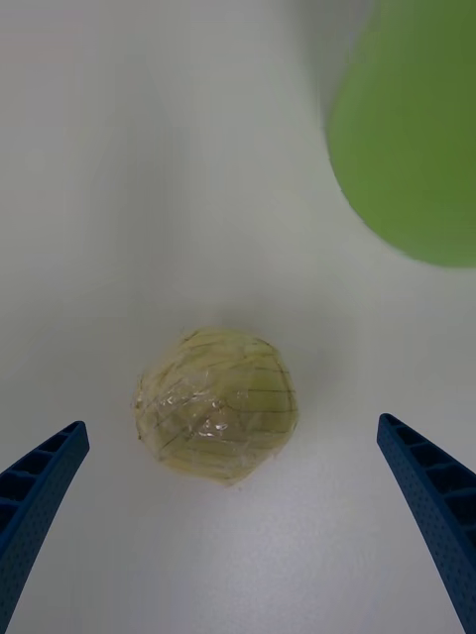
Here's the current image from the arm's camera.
How wide is the trash from the gripper's point of view? Reply in plain English.
Answer: Edge to edge, the trash spans 6.4 centimetres.
Report the depth value at the trash. Reply in plain English.
Answer: The distance between the lens and the trash is 13.9 centimetres.
